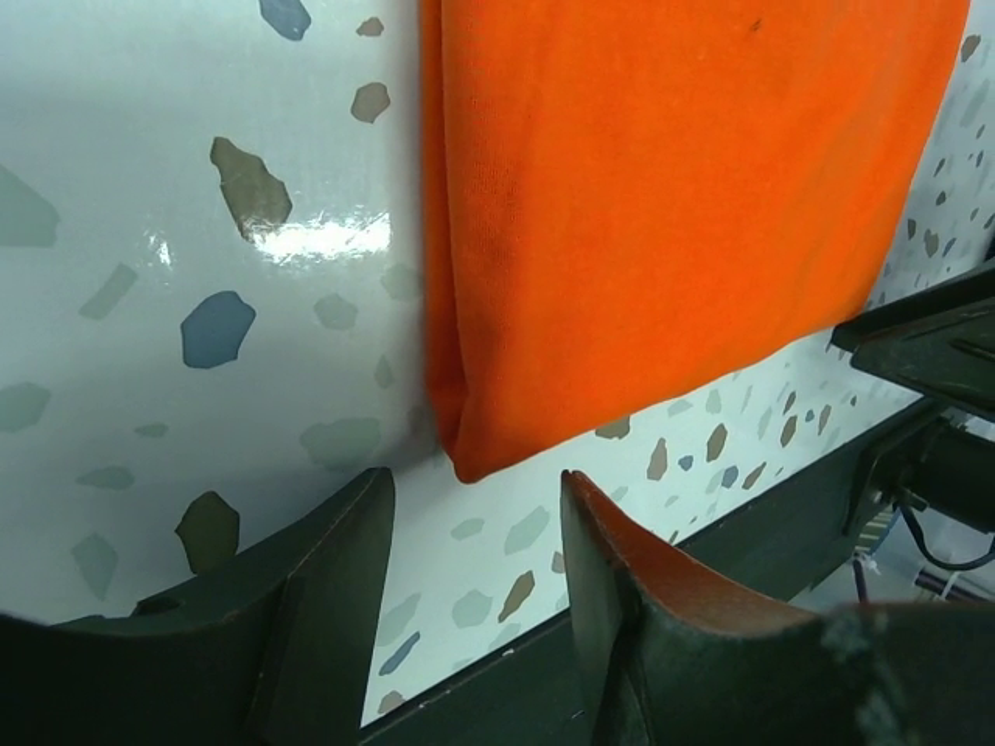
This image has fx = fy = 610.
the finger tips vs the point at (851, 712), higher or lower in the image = higher
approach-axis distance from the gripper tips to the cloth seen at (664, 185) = 5 centimetres
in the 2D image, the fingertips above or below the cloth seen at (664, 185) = below
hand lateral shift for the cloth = right: 5 centimetres
